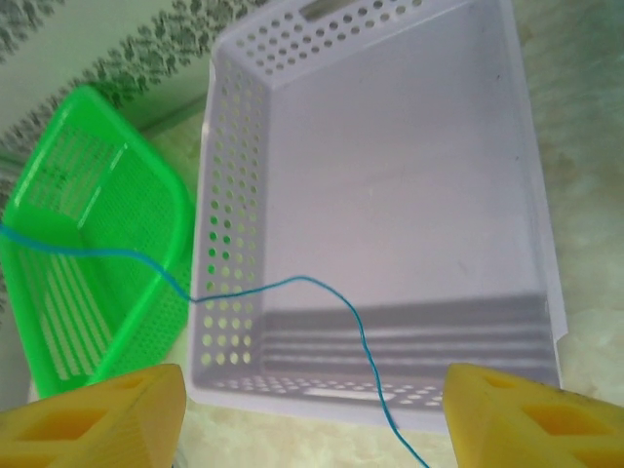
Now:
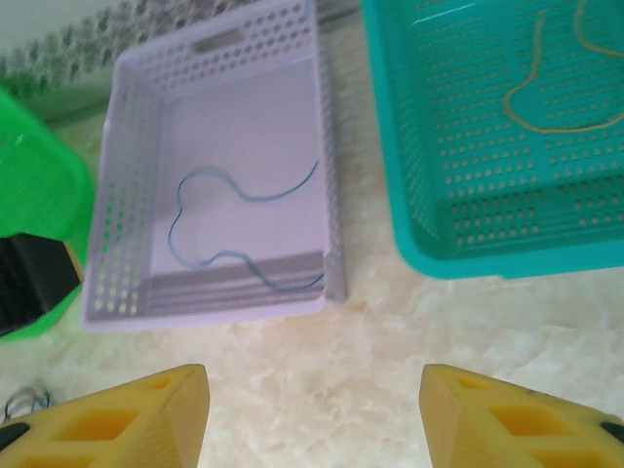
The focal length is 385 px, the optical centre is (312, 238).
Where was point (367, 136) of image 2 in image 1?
[575, 114]
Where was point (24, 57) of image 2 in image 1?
[121, 54]
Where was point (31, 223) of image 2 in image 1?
[138, 239]
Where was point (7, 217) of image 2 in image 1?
[117, 232]
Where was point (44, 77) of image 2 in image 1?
[142, 75]
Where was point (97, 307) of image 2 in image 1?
[204, 363]
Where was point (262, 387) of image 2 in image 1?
out of view
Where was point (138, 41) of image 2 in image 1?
[237, 16]
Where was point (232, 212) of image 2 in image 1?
[364, 232]
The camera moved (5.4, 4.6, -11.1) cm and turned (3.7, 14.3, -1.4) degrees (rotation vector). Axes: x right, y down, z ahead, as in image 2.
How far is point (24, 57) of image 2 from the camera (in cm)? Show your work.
Match in image 1: (121, 54)
Lens distortion: small
Corrected for the turn = (121, 54) rotated by (-3.7, -14.3, 1.4) degrees = (-4, 48)
Disparity in x = -4 - 24 = -28 px
Pixels from centre = -4 - 312 = -316 px
Depth = (focal length * move right - pixels from centre * move ahead) / disparity = (385 * 5.4 - (-316) * (-11.1)) / (-28) = (2079 - 3507.6) / (-28) = -1428.6 / (-28) = 51.0 cm
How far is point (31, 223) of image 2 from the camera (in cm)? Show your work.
Match in image 1: (138, 239)
Lens distortion: small
Corrected for the turn = (138, 239) rotated by (-3.7, -14.3, 1.4) degrees = (4, 260)
Disparity in y = 260 - 223 = 37 px
Pixels from centre = 260 - 238 = 22 px
Depth = (focal length * move down - pixels from centre * move ahead) / disparity = (385 * 4.6 - 22 * (-11.1)) / 37 = (1771 - (-244.2)) / 37 = 2015.2 / 37 = 54.5 cm
